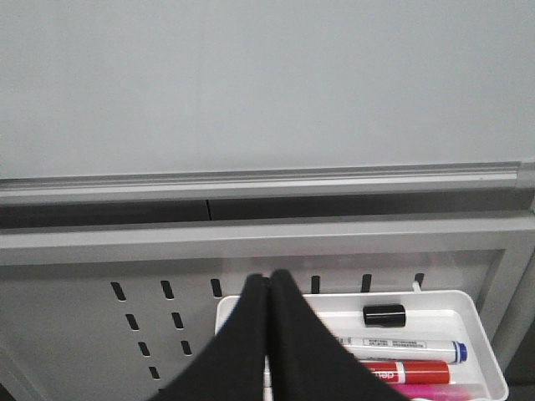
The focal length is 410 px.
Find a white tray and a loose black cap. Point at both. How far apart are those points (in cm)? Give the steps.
White tray: at (469, 311), depth ~ 31.5 cm
Loose black cap: at (384, 314), depth ~ 32.8 cm
Gap in the image plane ~ 6.1 cm
Depth gap = 32.8 - 31.5 = 1.3 cm
Total distance = sqrt(gap in the image plane**2 + depth gap**2) = sqrt(6.1**2 + 1.3**2) = 6.2 cm
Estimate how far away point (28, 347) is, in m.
0.388
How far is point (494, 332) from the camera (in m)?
0.354
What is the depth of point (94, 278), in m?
0.328
